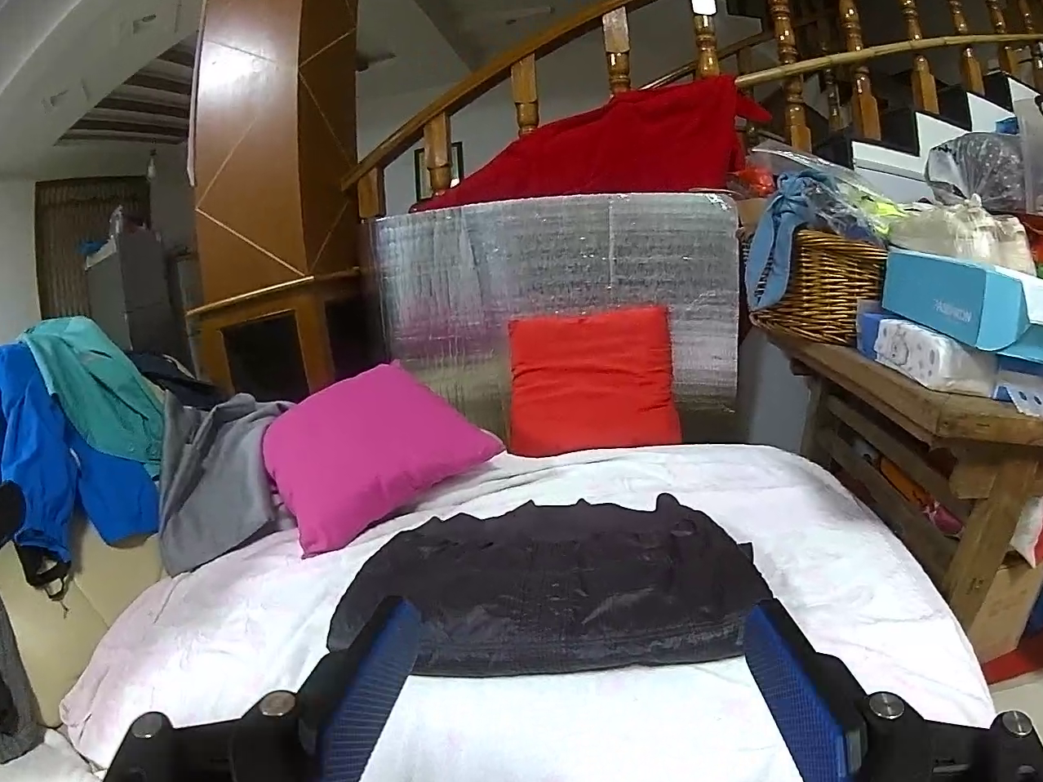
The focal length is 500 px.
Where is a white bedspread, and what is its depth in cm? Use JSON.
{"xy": [606, 767], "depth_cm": 40.5}
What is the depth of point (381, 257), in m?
1.21
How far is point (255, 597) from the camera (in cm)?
65.0
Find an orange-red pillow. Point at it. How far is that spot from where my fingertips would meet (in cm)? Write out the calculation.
Where the fingertips would meet: pixel (580, 600), depth: about 12.9 cm
Orange-red pillow: pixel (592, 380), depth: about 118.9 cm
Forward = object depth - fingertip depth = 118.9 - 12.9 = 106.0 cm
Right of the fingertips: about 3.9 cm
Down from the fingertips: about -23.0 cm
Distance = sqrt(forward^2 + right^2 + down^2) = sqrt(106.0^2 + 3.9^2 + (-23.0)^2) = 108.5 cm
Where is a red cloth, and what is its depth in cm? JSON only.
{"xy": [670, 137], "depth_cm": 108.1}
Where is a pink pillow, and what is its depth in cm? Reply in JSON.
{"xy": [375, 439], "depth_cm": 84.0}
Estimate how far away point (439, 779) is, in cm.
39.5
